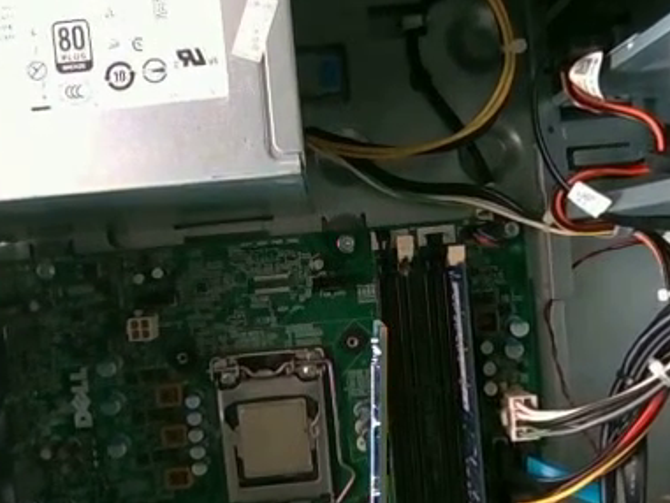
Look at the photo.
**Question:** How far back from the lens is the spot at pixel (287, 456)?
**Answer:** 0.298 meters

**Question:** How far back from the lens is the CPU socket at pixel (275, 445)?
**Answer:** 0.298 meters

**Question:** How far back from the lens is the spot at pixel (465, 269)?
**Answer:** 0.283 meters

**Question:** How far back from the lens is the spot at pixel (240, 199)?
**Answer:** 0.223 meters

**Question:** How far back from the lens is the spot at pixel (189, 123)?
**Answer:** 0.165 meters

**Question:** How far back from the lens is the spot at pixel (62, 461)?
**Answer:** 0.302 meters

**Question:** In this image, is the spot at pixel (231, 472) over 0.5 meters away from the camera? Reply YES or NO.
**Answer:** NO

